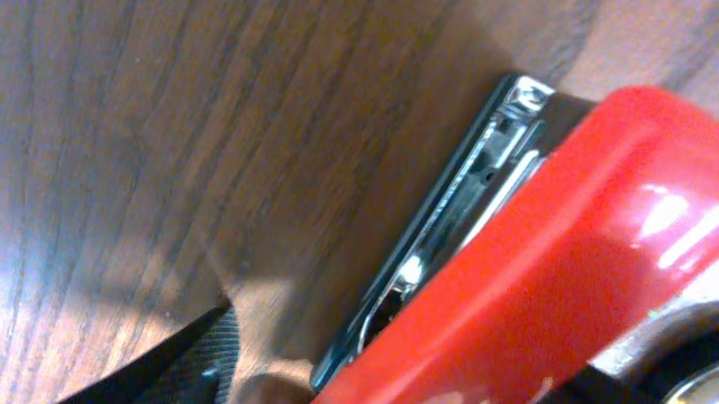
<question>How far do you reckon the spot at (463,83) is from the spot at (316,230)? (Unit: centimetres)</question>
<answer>About 4.5 centimetres apart.</answer>
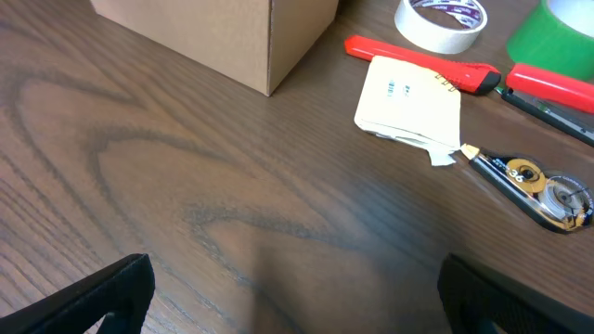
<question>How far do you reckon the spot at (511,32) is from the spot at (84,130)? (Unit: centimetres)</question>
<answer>About 44.3 centimetres apart.</answer>
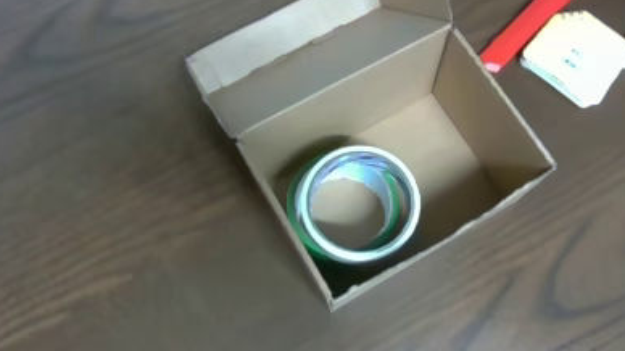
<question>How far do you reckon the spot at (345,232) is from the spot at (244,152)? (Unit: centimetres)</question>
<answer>About 12.6 centimetres apart.</answer>
